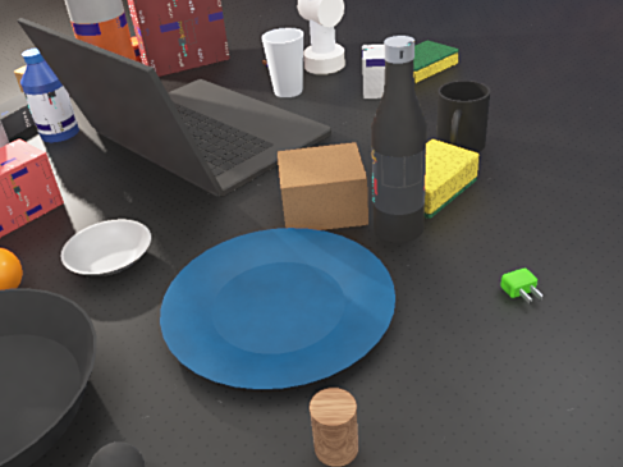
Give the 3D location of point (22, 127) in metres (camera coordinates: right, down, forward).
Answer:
(-0.490, -0.180, 1.089)

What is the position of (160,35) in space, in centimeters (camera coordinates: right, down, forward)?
(-28.0, -36.7, 119.9)

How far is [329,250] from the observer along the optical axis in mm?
746

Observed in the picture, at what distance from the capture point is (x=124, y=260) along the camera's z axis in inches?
30.40

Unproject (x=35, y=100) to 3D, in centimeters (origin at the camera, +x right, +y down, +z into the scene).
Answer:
(-43.2, -20.8, 100.6)

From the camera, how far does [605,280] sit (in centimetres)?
68.7

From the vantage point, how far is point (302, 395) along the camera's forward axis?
23.37 inches

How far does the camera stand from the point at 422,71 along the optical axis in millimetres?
1118

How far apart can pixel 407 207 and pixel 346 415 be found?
0.975 ft

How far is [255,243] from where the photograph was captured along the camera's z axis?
76.6cm

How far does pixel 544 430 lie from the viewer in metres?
0.546

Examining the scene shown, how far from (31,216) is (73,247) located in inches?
4.91

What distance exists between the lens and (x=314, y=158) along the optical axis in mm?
806

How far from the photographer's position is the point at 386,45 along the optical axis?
648mm
